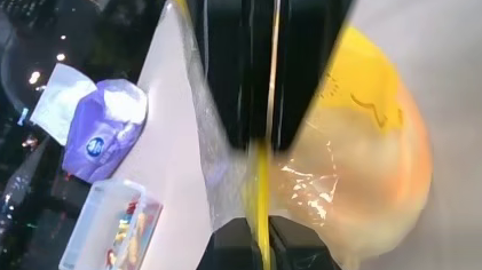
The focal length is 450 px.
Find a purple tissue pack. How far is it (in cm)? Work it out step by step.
Position in the image: (108, 121)
Edge pixels: (79, 177), (127, 81)
Apparent span = sqrt((127 - 79)^2 + (177 - 81)^2) = 107 px
Actual span: about 13.4 cm
Depth = focal length * actual span / apparent span = 450 * 13.4 / 107 = 56.4 cm
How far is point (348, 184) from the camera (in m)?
0.15
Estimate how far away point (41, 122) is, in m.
0.58
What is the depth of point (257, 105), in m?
0.09
